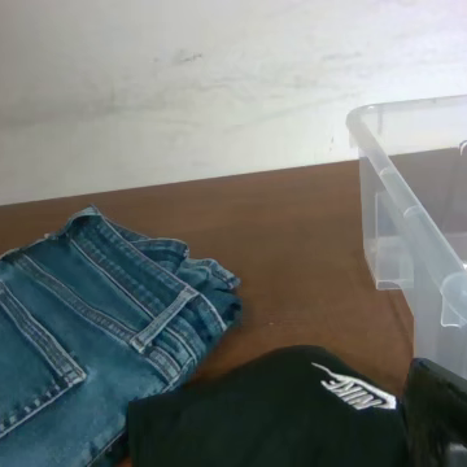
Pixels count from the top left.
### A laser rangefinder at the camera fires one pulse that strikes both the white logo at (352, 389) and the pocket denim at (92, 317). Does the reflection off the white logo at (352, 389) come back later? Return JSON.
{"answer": "no"}

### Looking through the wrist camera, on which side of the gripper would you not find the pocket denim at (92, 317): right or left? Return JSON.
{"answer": "right"}

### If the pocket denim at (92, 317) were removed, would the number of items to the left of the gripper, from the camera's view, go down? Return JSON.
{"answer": "yes"}

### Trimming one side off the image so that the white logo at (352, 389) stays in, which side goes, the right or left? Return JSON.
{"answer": "left"}

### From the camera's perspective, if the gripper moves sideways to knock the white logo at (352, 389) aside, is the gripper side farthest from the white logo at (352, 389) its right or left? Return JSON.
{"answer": "left"}

